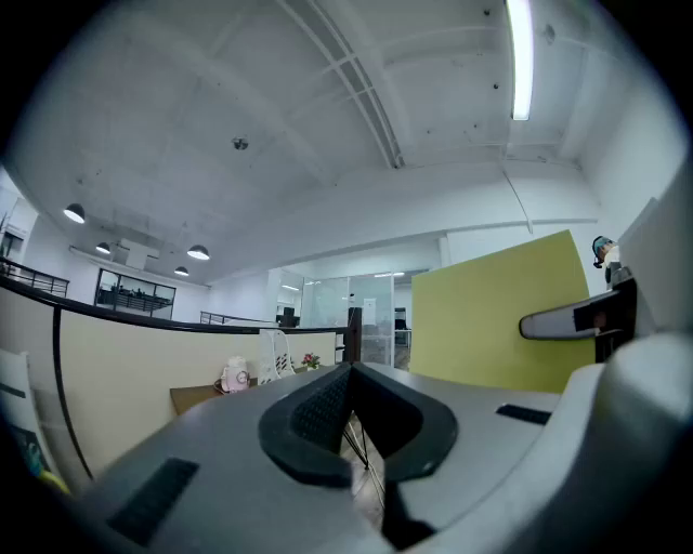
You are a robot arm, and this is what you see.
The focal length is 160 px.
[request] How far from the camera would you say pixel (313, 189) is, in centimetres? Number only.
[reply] 302
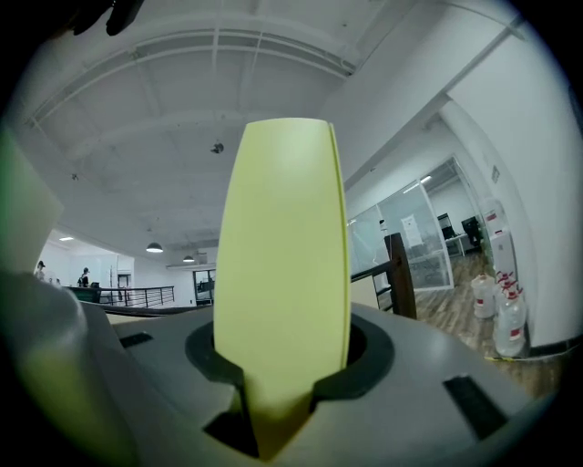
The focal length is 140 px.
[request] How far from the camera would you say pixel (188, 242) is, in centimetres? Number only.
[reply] 593
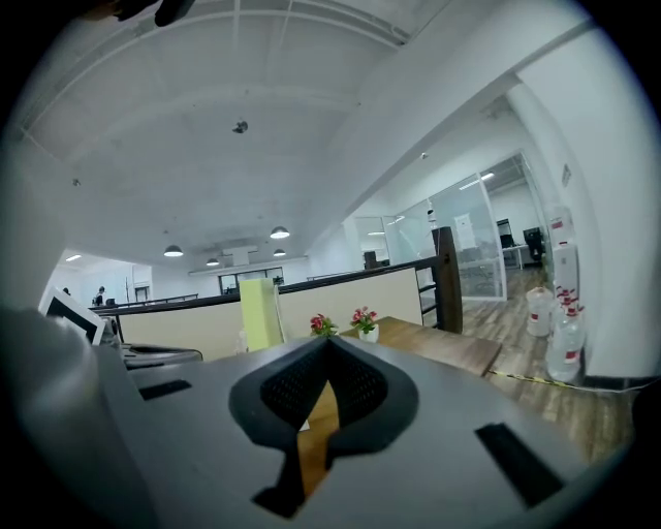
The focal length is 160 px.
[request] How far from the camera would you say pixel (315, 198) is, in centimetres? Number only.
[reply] 430
